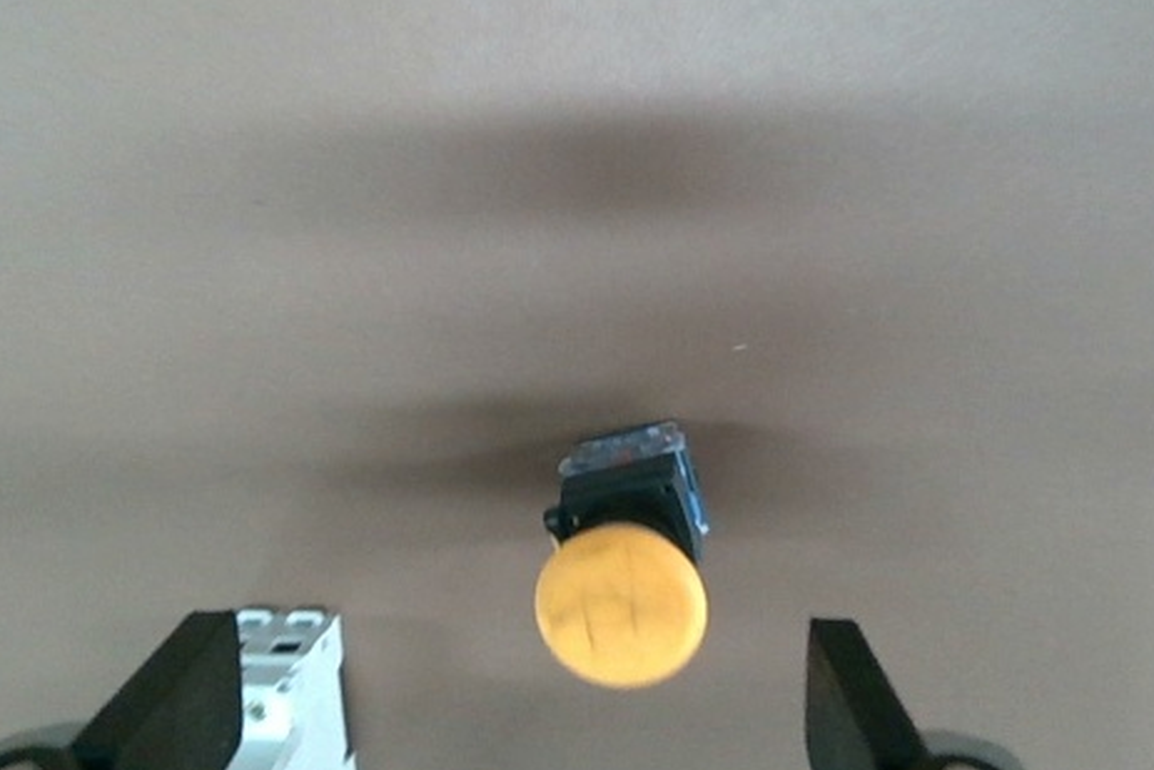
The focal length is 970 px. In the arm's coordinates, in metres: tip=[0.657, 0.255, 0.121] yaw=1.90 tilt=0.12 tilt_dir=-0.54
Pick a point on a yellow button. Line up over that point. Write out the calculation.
Yellow button: pixel (621, 599)
Where the gripper would land: (594, 413)
Gap right in the image ≈ 0.013 m
Gap up in the image ≈ -0.019 m
Image right, in the arm's axes = (cos(yaw), sin(yaw)) = (cos(1.90), sin(1.90)) = (-0.323, 0.946)
Image up, in the arm's axes = (-sin(yaw), cos(yaw)) = (-0.946, -0.323)
Move = gap right × image right + gap up × image up = 0.013 × (-0.323, 0.946) + (-0.019) × (-0.946, -0.323) = (0.014, 0.018) m
New position = tip + move = (0.657, 0.255) + (0.014, 0.018) = (0.671, 0.273) m
Length of the move = √(0.014² + 0.018²) = 0.023 m
Already lined up (within 0.02 m)? 0.023 ≥ 0.02, so no
